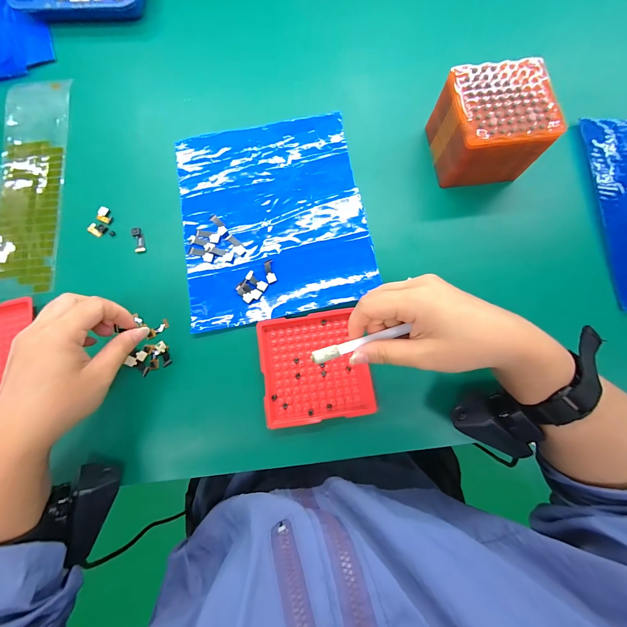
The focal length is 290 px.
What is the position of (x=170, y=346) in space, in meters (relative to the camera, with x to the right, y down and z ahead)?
(-0.141, 0.032, 0.292)

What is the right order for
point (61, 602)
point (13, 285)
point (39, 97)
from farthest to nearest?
point (39, 97)
point (13, 285)
point (61, 602)

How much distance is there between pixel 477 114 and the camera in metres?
0.265

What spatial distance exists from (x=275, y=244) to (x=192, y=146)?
0.158m

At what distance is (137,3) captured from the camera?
1.250ft

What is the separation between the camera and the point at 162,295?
1.008 feet

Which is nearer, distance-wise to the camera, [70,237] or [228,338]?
[228,338]

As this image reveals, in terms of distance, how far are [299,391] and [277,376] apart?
0.084 ft

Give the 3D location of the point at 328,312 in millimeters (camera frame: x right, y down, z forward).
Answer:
(15, -1, 292)

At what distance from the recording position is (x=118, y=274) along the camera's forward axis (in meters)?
0.314

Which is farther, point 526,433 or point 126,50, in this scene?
point 126,50

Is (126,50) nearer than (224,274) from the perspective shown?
No

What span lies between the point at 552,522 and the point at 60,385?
0.401 m

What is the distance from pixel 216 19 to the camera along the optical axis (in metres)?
0.424

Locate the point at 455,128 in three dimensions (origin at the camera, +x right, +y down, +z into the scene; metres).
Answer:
(0.136, -0.177, 0.278)

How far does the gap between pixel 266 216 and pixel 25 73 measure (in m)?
0.366

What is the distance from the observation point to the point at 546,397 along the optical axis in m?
0.202

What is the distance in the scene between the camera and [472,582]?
18.4 cm

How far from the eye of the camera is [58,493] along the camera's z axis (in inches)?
9.38

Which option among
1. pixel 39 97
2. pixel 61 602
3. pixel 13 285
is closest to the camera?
pixel 61 602

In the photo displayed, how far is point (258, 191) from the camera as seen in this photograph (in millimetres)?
327

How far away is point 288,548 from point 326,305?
0.195 meters

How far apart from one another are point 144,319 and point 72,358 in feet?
0.306
